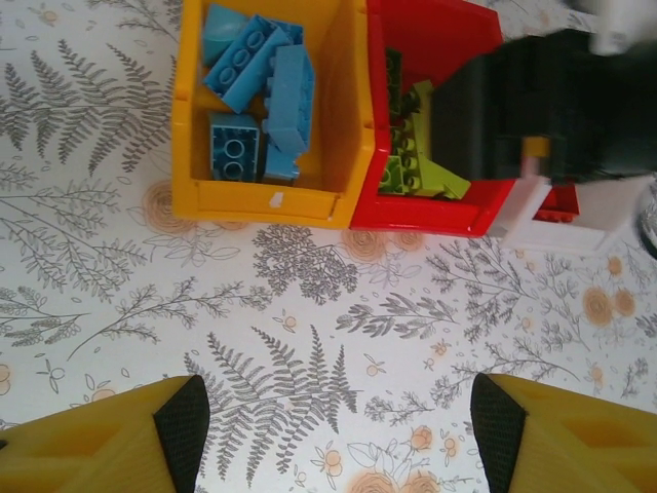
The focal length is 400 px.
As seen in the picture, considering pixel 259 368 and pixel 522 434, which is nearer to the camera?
pixel 522 434

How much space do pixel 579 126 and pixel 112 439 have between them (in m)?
0.201

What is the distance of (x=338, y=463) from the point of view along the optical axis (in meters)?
0.281

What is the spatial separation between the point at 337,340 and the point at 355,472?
0.094 metres

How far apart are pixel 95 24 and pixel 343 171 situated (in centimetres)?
21.2

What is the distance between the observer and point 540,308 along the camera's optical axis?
14.70 inches

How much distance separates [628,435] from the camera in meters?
0.064

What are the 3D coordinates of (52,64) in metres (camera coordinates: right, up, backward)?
(-0.193, 0.126, -0.274)

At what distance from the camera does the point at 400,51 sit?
0.348 m

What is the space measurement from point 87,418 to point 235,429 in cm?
21.4

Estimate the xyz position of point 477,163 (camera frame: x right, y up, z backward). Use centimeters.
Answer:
(7.3, 4.2, -20.0)

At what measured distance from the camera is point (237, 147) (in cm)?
27.9

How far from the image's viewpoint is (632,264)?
43.1cm

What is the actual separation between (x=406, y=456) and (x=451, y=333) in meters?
0.102

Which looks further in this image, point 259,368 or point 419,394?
point 419,394

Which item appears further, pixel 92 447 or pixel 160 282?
pixel 160 282

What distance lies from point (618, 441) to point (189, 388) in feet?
0.263

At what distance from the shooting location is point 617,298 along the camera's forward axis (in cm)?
41.1

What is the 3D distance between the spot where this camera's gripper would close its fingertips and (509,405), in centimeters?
3.7

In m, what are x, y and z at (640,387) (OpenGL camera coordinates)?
(0.308, -0.140, -0.395)

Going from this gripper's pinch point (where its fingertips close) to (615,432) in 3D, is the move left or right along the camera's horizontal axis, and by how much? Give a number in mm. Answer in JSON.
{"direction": "right", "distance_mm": 46}

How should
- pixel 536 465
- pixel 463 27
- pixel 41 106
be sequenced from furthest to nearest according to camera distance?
pixel 463 27 > pixel 41 106 > pixel 536 465

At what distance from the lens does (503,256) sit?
1.219 ft

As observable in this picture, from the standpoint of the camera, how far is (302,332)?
11.52 inches

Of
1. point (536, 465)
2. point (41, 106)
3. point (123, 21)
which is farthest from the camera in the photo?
point (123, 21)

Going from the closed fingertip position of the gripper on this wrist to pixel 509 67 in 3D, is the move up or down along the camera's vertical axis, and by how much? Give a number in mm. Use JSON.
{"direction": "up", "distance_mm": 117}

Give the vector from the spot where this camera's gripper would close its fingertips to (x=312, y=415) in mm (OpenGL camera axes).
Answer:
(-16, -85, -188)
